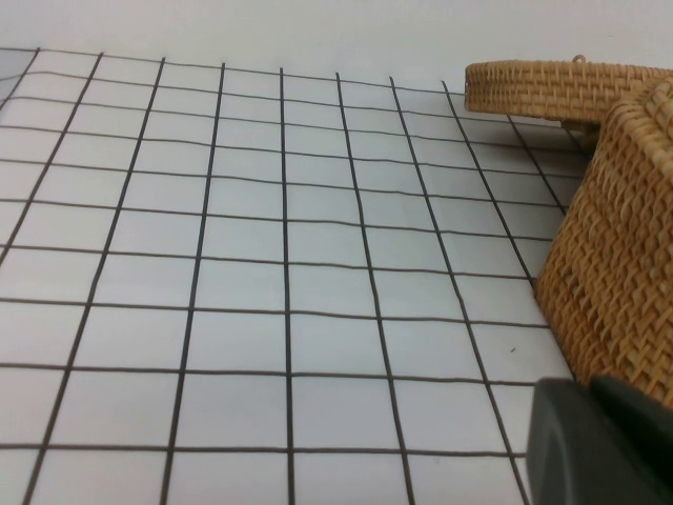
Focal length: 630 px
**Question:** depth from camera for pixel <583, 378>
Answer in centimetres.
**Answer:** 38

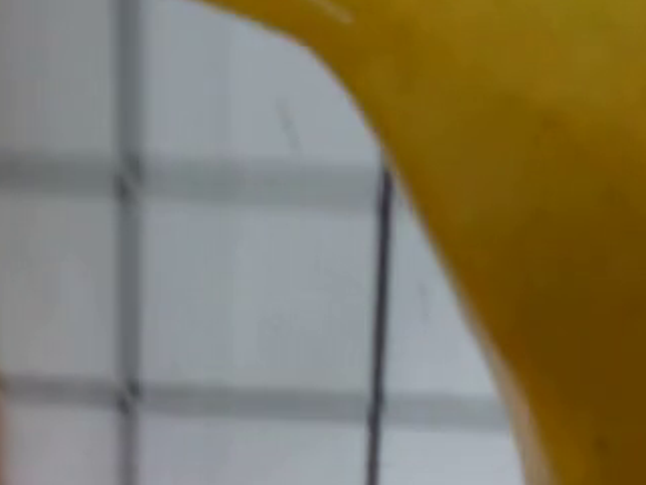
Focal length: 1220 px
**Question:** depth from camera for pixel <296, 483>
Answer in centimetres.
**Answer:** 27

